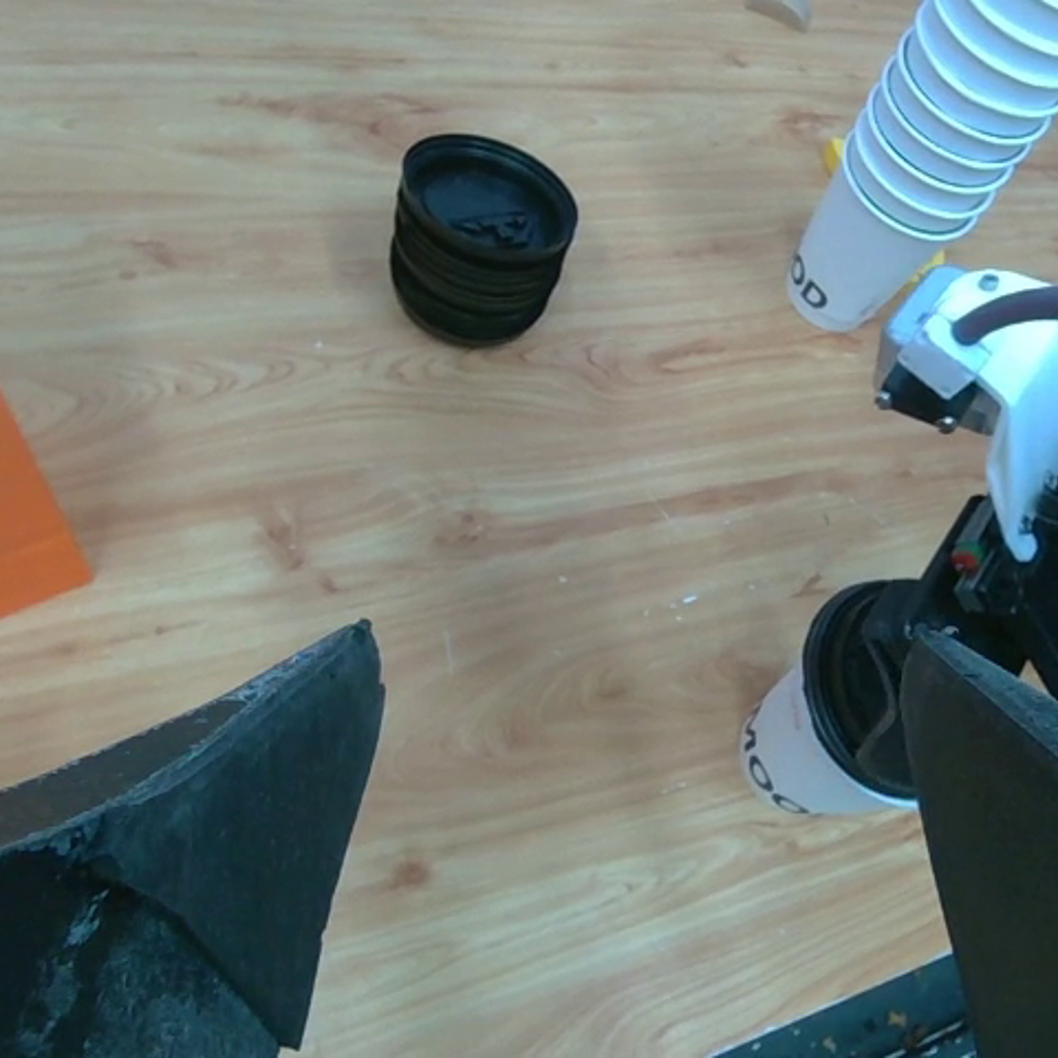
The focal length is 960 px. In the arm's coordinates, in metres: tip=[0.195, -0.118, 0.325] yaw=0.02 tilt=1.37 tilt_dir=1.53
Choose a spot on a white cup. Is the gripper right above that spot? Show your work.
White cup: pixel (1026, 65)
Spot straight below the gripper: (442, 889)
Error right in the image: about 0.212 m
Error up in the image: about 0.350 m
Image right, in the arm's axes = (cos(yaw), sin(yaw)) = (cos(0.02), sin(0.02)) = (1.000, 0.020)
Image up, in the arm's axes = (-sin(yaw), cos(yaw)) = (-0.020, 1.000)
Move = error right * image right + error up * image up = 0.212 * (1.000, 0.020) + 0.350 * (-0.020, 1.000) = (0.205, 0.354) m
Goal = tip + move = (0.195, -0.118) + (0.205, 0.354) = (0.400, 0.236) m
Length of the move = sqrt(0.205^2 + 0.354^2) = 0.409 m
Lined up (within 0.02 m)? 0.409 >= 0.02, so no
